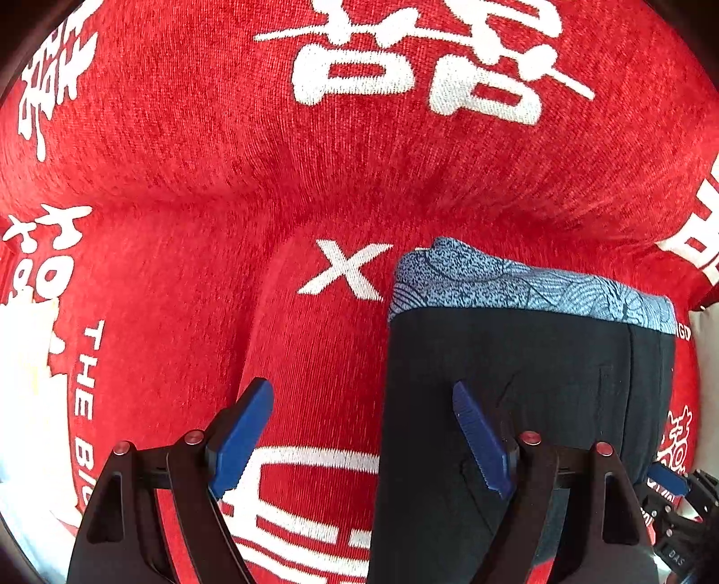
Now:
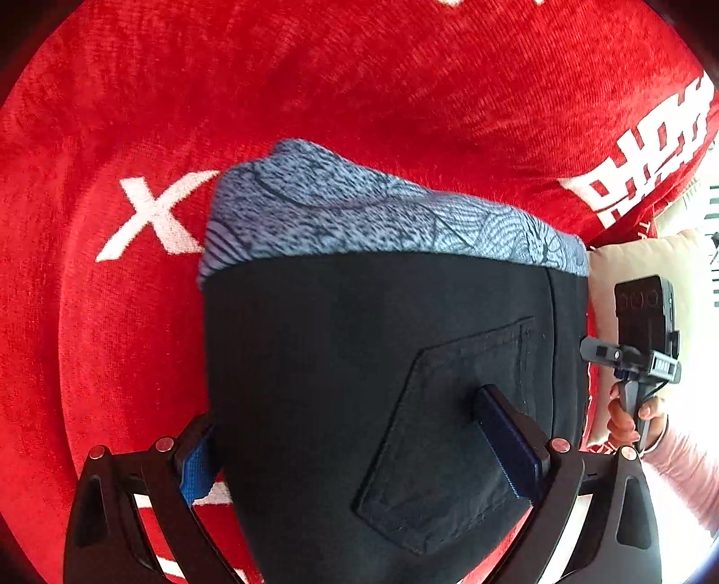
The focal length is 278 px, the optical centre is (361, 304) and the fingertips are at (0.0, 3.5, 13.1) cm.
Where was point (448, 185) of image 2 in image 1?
[561, 256]
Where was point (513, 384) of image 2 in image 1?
[592, 413]
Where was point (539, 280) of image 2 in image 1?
[620, 333]
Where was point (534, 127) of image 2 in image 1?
[620, 203]
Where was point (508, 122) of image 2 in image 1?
[597, 203]
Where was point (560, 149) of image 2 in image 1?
[646, 216]
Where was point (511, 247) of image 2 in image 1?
[590, 306]
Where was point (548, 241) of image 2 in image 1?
[629, 302]
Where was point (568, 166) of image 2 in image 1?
[659, 230]
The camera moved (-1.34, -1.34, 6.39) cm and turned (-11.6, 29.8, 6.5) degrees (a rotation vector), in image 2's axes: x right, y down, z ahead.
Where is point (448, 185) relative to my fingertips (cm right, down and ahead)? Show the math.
Match in image 1: (561, 256)
Lens distortion: too large to triangulate
Depth ≈ 20.4 cm
Right of the camera ≈ 7.1 cm
Down from the camera ≈ -9.7 cm
From the fingertips = (right, down, depth) - fingertips = (7.1, -9.7, 20.4) - (0.0, 3.5, 13.1) = (7.1, -13.2, 7.3) cm
Between the fingers? no
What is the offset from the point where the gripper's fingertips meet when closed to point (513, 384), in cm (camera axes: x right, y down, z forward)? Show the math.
Match in image 1: (592, 413)
Lens distortion: too large to triangulate
Depth ≈ 11.5 cm
Right of the camera ≈ 7.3 cm
Down from the camera ≈ 3.8 cm
From the fingertips = (right, down, depth) - fingertips = (7.3, 3.8, 11.5) - (0.0, 3.5, 13.1) = (7.3, 0.3, -1.6) cm
Between the fingers? no
